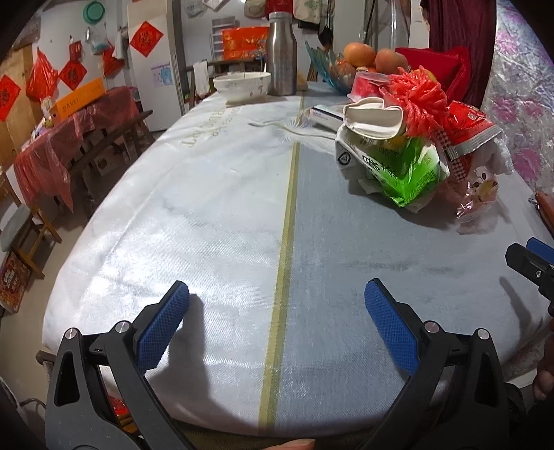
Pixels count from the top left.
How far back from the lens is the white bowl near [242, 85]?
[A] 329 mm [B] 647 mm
[A]
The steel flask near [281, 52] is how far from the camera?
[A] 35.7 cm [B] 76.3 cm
[A]
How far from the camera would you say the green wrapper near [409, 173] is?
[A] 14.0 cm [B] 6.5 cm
[A]
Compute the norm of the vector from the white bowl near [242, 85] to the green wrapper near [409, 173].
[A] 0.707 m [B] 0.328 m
[B]
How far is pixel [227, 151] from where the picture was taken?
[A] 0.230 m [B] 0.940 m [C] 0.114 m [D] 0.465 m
[A]
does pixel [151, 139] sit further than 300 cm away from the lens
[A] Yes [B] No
[B]
